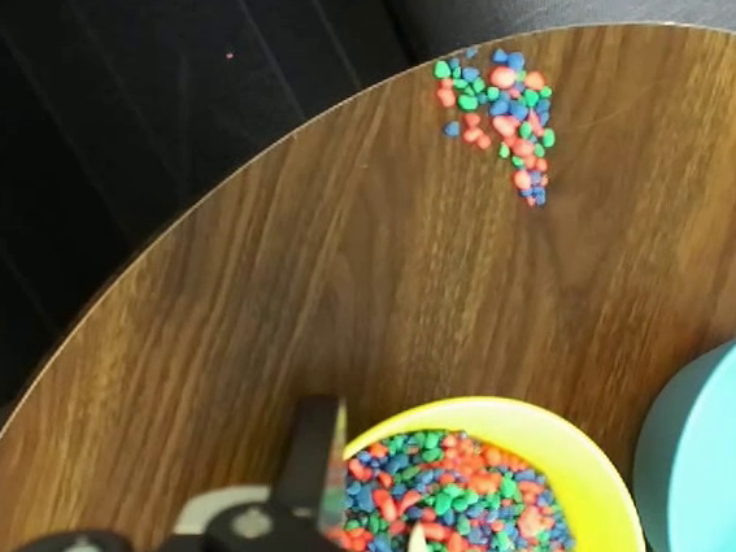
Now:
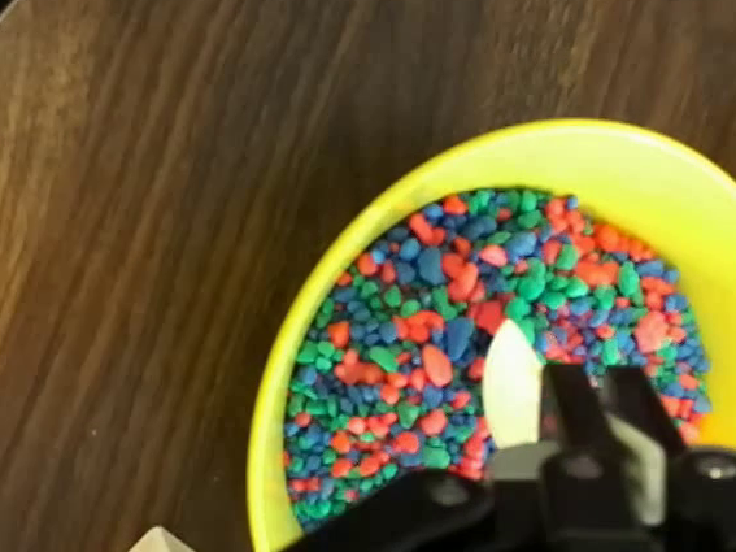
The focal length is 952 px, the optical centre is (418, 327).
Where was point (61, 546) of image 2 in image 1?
out of view
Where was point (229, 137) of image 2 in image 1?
[219, 405]
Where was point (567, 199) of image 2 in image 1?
[459, 433]
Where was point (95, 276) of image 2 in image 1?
[127, 512]
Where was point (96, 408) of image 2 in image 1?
out of view
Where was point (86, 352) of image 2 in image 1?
out of view
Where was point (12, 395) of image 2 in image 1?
out of view
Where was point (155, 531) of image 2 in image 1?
out of view
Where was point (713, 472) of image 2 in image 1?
on the gripper
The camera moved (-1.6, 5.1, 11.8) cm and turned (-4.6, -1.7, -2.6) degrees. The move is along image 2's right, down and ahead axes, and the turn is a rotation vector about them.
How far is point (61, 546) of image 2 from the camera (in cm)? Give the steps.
Match in image 1: out of view, so can't triangulate
Depth ≈ 27.5 cm
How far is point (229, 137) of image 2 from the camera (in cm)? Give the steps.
Match in image 1: (219, 405)
Lens distortion: small
Without the rotation = (219, 405) rotated by (4.6, 1.7, 2.6) degrees = (247, 320)
Shift in y = 320 − 137 = 183 px
Pixels from centre = 320 − 327 = -7 px
Depth = (focal length × move down − pixels from centre × move ahead) / shift = (952 × 5.1 − (-7) × 11.8) / 183 = (4855.2 − (-82.6)) / 183 = 4937.8 / 183 = 27.0 cm
